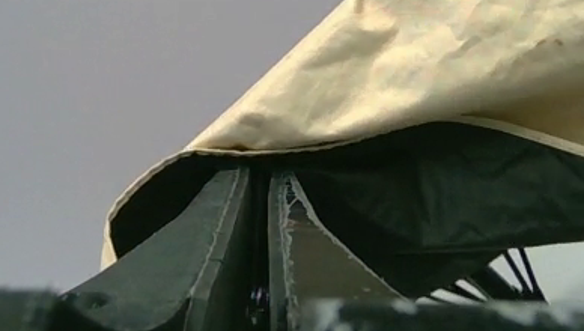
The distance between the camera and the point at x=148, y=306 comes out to 73 mm.
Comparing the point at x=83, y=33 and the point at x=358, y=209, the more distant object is the point at x=83, y=33.
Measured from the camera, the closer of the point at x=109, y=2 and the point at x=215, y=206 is the point at x=215, y=206.
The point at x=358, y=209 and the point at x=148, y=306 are 84 mm apart.
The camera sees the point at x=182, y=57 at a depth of 520 mm.
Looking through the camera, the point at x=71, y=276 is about 572 mm away.
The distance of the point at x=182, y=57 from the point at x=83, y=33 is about 83 mm.
